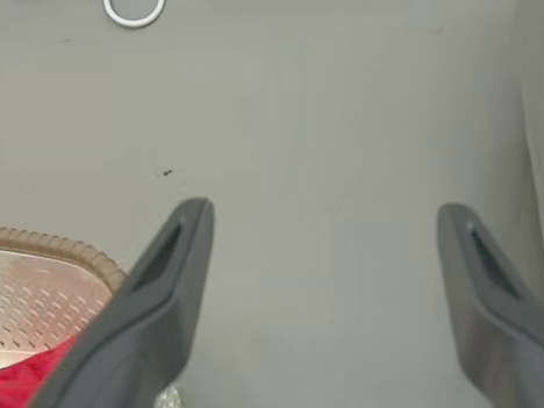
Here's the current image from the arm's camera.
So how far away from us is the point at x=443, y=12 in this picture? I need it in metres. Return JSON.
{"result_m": 0.579}

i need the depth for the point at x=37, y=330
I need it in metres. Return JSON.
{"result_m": 0.393}

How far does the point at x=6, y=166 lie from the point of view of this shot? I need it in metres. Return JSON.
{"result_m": 0.565}

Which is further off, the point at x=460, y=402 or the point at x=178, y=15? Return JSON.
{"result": "point at x=178, y=15"}

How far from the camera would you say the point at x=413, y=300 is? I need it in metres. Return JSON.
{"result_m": 0.414}

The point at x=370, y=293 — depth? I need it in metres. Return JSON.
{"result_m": 0.424}

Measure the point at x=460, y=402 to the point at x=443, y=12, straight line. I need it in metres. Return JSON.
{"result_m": 0.399}

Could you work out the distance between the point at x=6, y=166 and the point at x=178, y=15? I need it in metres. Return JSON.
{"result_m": 0.246}

